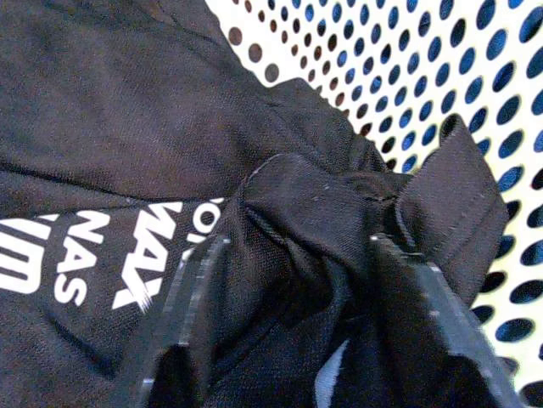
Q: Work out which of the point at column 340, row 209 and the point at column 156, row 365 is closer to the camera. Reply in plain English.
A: Pretty sure it's the point at column 156, row 365.
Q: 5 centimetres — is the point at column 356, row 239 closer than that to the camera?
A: No.
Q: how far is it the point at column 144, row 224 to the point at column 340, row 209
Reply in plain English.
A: My estimate is 7.7 centimetres.
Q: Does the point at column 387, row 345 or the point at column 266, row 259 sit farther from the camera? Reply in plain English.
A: Probably the point at column 266, row 259.
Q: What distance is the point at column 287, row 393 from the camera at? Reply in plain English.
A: Maybe 10.3 centimetres.
